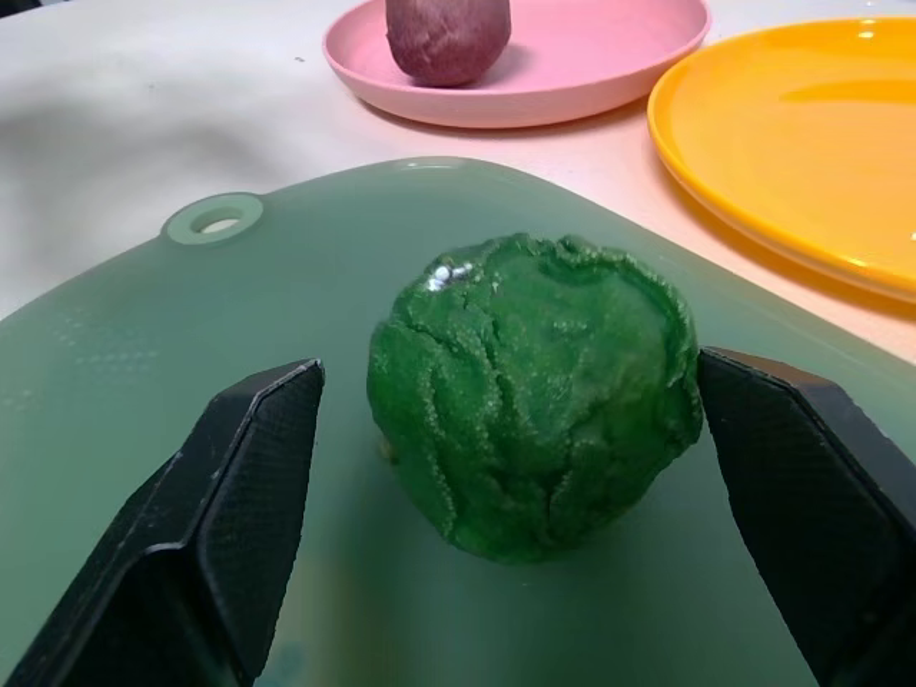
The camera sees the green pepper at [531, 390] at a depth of 8.4 cm.
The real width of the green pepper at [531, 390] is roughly 5.5 cm.
